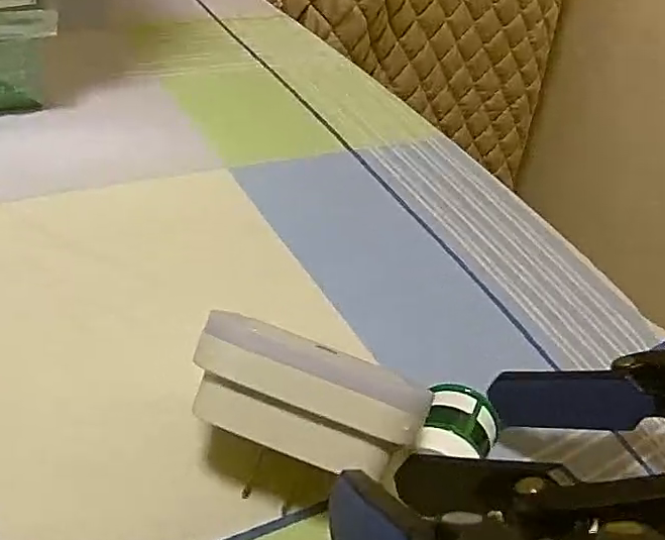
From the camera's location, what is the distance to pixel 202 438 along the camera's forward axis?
0.752ft

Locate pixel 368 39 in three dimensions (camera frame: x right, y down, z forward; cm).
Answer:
(3.7, -19.9, 64.1)

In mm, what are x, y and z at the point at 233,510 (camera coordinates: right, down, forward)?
(-27, 70, 212)

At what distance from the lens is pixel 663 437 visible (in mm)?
287

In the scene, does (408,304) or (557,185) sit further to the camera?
(557,185)

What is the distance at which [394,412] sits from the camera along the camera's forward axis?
0.187 metres

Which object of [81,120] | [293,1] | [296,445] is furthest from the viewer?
[293,1]

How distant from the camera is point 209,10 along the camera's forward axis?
1.684 ft

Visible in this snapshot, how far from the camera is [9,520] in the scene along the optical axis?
0.611ft

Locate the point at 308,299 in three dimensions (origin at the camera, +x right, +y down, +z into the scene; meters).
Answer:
(-0.009, 0.011, 0.294)

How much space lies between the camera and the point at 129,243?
0.959ft

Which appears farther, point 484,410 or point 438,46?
point 438,46

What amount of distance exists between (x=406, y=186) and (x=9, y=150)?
0.194m

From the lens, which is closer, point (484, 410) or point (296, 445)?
point (296, 445)

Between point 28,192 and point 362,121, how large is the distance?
0.199 metres

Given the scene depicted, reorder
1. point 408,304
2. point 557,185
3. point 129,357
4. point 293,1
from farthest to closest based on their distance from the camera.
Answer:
point 557,185 > point 293,1 > point 408,304 > point 129,357

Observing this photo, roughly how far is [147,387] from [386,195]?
0.175 metres

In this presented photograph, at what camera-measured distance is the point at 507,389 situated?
0.789 feet

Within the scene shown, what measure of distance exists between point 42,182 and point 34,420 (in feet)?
0.428

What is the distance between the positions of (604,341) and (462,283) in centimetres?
7.2

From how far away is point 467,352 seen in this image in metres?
0.296

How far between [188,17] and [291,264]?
10.33 inches

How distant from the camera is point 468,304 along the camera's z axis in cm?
32.1
